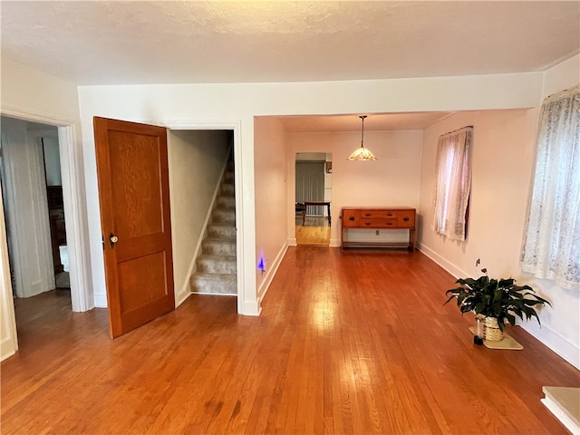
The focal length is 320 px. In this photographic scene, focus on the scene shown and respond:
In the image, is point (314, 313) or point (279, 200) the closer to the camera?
point (314, 313)

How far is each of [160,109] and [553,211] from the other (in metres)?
3.56

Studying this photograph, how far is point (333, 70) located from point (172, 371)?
8.84 feet

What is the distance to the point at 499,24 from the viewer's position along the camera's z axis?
1.86 m

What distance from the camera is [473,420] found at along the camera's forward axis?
6.08ft

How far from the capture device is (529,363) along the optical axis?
2424 mm

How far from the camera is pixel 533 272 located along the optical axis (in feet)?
8.68

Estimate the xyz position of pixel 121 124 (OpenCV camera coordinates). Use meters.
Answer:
(-1.46, -0.81, 2.75)

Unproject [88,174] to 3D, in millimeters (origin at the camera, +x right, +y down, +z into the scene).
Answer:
(-2096, -448, 3277)

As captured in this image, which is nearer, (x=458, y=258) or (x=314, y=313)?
(x=314, y=313)

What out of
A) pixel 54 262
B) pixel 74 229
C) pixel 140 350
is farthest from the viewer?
pixel 54 262

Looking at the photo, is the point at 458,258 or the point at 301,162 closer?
the point at 458,258

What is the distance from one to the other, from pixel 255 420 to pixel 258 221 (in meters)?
2.06

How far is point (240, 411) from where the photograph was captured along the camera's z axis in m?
1.94

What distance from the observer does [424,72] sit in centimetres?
272

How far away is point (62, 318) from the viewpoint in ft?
10.6

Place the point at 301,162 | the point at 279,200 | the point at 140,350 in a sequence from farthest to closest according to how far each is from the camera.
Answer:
the point at 301,162
the point at 279,200
the point at 140,350

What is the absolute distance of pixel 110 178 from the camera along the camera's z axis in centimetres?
269

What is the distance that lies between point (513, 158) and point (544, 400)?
7.20ft

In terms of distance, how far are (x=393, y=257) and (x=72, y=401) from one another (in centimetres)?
496

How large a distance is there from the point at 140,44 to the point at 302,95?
55.3 inches

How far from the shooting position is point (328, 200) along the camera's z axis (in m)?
12.0

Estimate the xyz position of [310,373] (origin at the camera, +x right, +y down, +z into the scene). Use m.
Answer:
(0.15, 1.14, 2.30)
